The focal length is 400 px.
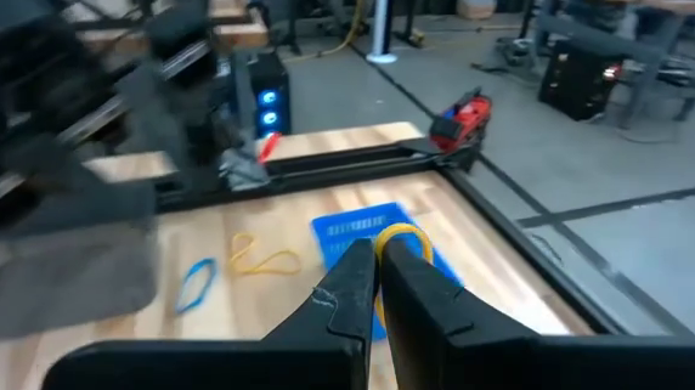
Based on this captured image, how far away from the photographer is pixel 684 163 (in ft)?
7.899

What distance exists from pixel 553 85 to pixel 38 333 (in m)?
3.481

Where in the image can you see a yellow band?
[399,236]

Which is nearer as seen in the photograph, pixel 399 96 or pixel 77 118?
pixel 77 118

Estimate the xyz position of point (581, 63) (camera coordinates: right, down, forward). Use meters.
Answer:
(1.706, -0.957, 2.859)

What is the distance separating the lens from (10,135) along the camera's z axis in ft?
0.699

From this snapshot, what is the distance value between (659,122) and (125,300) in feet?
11.972

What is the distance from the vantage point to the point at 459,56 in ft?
13.721

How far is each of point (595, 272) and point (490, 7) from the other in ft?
15.209

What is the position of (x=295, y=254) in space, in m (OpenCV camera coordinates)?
(-0.064, 0.073, 0.490)

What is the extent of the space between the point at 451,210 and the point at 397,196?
0.268ft

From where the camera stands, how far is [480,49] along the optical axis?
4430 millimetres

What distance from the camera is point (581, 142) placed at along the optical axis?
2616mm

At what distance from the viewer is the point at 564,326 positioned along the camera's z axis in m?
0.416

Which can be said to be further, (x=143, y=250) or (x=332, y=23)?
(x=332, y=23)

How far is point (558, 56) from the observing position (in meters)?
3.033

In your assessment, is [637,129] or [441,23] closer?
[637,129]

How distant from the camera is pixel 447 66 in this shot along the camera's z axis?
3898mm
